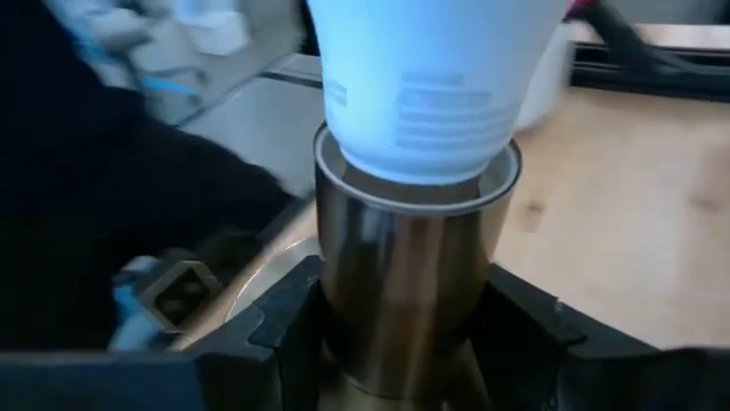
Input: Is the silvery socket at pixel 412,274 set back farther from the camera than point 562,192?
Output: no
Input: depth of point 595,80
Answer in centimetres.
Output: 41.5cm
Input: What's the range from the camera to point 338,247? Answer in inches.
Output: 2.8in
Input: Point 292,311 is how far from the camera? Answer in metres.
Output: 0.068m
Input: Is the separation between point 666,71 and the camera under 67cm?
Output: yes
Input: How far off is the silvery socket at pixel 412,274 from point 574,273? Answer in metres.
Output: 0.244m
